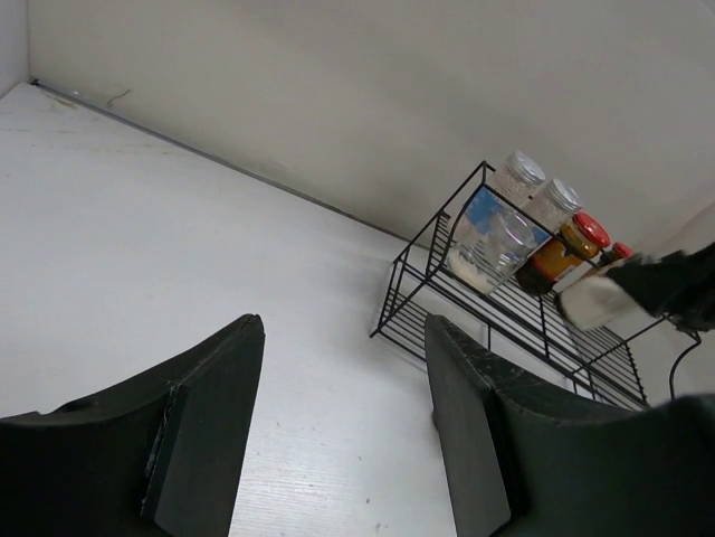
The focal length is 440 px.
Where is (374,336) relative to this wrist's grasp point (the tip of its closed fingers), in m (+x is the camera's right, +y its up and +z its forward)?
(0.027, -0.075, 0.507)

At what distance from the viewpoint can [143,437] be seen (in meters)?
0.068

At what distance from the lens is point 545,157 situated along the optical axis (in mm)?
792

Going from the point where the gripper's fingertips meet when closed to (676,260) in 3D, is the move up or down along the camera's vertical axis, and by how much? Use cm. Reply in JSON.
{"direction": "up", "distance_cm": 3.2}

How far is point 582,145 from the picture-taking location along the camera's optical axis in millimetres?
780

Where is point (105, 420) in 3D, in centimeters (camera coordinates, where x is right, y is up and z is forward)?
(-3.6, -2.1, 6.1)

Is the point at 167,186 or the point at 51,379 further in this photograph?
the point at 167,186

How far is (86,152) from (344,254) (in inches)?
15.81

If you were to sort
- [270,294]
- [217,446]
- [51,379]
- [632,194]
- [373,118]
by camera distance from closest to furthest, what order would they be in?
[217,446] → [51,379] → [270,294] → [373,118] → [632,194]

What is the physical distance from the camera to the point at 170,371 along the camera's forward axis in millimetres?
94

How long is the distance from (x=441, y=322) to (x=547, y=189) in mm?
551

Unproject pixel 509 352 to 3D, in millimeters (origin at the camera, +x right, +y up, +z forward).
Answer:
(281, -147, 821)

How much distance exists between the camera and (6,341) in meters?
0.399

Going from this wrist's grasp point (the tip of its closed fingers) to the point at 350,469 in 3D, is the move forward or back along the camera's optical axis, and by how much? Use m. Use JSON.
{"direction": "forward", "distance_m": 0.349}

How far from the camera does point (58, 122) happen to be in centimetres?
59.8

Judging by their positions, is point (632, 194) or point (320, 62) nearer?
point (320, 62)

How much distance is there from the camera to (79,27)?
1.913ft

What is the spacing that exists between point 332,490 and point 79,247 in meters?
0.393

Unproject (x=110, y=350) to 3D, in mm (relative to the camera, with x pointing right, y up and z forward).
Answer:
(-255, -77, 442)

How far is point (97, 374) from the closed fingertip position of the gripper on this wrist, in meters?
0.378

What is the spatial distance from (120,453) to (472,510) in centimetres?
6.6

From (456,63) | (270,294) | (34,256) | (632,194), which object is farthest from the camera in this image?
(632,194)

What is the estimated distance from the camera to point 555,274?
655 millimetres

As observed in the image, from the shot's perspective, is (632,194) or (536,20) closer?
(536,20)

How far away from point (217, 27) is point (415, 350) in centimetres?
54.5

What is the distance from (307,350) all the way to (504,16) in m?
0.540

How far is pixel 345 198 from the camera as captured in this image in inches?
32.55
